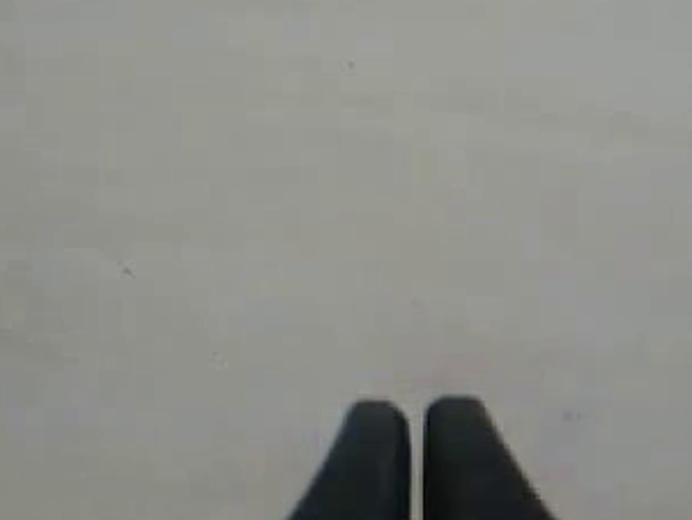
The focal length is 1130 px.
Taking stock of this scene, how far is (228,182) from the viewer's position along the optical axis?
423 mm

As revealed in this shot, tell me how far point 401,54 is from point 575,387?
20.2 centimetres

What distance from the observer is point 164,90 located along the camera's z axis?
469 mm

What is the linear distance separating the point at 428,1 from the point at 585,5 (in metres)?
0.076

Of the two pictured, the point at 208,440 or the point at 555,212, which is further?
the point at 555,212

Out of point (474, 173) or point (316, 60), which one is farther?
point (316, 60)

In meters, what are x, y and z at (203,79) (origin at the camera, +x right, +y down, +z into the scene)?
(-0.060, -0.076, 0.477)

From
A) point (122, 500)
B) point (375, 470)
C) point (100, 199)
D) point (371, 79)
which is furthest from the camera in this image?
point (371, 79)

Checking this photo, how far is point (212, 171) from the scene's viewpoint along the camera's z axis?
1.407 ft

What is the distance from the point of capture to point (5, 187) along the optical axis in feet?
1.380

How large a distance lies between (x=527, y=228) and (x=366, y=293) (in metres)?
0.068

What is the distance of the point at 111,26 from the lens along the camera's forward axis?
0.509m

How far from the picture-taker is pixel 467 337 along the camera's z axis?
0.364 meters

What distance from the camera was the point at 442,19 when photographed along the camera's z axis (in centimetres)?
52.0

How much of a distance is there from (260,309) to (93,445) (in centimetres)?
6.9

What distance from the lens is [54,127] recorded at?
44.9 cm

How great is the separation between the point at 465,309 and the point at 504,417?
4.7 centimetres

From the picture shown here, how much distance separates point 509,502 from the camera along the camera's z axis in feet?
0.310

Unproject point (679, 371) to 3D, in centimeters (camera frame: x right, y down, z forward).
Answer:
(10.5, 3.5, 35.3)

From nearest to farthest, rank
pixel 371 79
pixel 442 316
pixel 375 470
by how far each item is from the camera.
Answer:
pixel 375 470 < pixel 442 316 < pixel 371 79

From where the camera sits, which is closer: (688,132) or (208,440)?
(208,440)

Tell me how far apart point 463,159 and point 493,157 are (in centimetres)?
1.2

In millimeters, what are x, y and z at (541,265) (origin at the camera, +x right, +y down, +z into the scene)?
(68, 2, 389)
